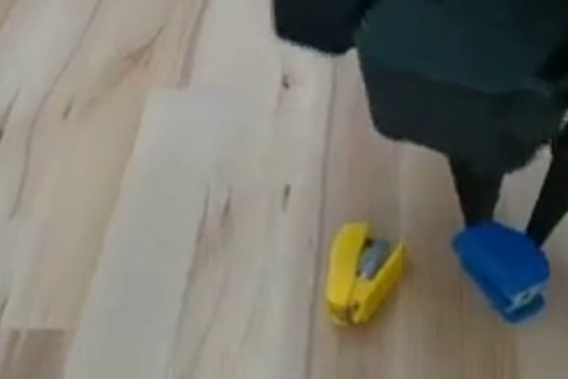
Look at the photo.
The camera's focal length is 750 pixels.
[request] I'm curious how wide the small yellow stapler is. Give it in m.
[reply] 0.025 m
